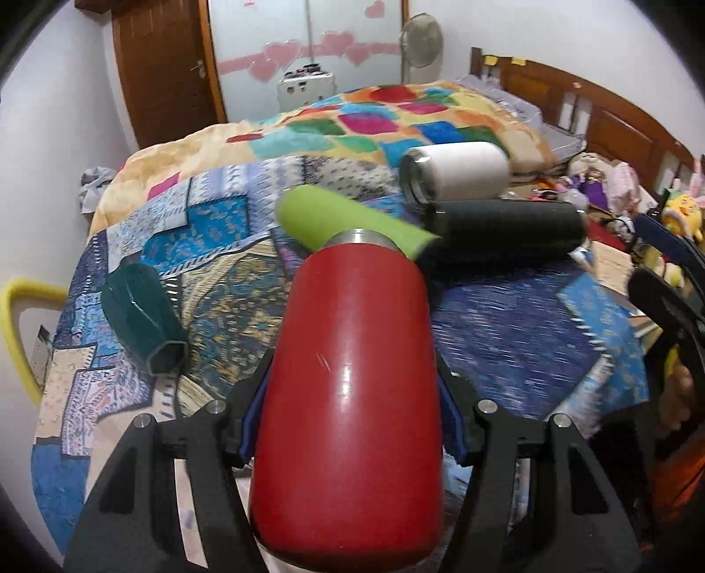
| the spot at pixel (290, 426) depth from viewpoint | 6 cm. |
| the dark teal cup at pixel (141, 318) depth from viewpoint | 16 cm. |
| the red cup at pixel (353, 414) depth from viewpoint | 6 cm. |
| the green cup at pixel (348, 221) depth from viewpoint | 22 cm. |
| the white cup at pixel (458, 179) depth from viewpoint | 26 cm. |
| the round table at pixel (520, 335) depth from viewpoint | 19 cm. |
